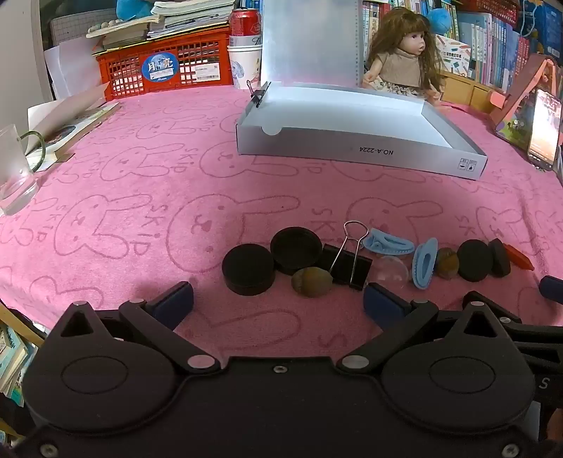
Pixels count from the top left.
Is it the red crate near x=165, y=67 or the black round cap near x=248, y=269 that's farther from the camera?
the red crate
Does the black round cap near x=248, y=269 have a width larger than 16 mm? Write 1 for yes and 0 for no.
1
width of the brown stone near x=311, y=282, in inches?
1.0 in
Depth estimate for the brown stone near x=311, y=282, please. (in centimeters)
15.1 cm
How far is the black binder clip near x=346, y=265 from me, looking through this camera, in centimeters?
16.2 cm
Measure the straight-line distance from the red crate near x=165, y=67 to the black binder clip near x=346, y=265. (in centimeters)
63.8 cm
